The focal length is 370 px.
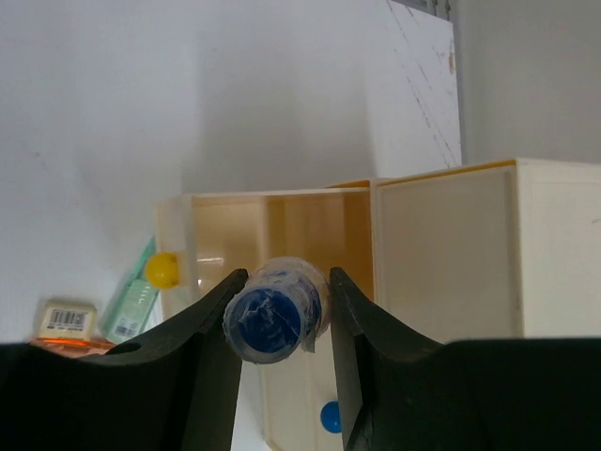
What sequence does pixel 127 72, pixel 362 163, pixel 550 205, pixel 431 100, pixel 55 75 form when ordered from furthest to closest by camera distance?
pixel 431 100, pixel 362 163, pixel 127 72, pixel 55 75, pixel 550 205

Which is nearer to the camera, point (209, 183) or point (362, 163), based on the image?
point (209, 183)

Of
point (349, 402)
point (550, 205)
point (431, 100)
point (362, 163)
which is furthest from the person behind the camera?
point (431, 100)

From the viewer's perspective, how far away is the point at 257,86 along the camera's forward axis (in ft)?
1.131

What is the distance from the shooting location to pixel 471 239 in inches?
6.16

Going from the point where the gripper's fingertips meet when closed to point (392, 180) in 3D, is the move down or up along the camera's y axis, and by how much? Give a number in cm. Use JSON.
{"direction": "up", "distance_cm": 4.4}

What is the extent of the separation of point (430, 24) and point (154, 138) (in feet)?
1.296

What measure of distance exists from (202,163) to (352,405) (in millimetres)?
271

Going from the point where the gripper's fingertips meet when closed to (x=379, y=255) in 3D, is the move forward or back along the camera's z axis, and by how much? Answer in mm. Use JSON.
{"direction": "forward", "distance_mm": 54}

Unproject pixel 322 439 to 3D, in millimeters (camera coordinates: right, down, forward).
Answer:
(14, 151, 264)

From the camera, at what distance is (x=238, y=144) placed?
0.333 meters

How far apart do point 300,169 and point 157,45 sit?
0.536ft

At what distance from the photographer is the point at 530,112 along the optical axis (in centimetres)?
46.2

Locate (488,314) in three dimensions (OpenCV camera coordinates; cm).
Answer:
(7.7, 3.5, 15.2)

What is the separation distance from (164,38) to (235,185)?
0.132 metres

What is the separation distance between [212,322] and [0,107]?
0.255 m

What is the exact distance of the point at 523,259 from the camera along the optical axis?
14.1 cm

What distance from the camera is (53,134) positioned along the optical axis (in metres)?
0.258

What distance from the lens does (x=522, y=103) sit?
468mm

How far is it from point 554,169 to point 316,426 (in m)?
0.225

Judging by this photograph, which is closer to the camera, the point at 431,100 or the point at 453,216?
the point at 453,216

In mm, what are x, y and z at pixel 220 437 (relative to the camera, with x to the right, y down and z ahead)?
(-21, 52, 92)

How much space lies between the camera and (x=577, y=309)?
0.166 m

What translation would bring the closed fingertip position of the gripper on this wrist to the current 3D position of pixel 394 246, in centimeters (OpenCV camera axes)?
(5.3, -1.0, 4.5)

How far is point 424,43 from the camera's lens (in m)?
0.477

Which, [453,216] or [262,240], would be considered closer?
[453,216]

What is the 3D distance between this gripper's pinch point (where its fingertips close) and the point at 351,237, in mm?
81
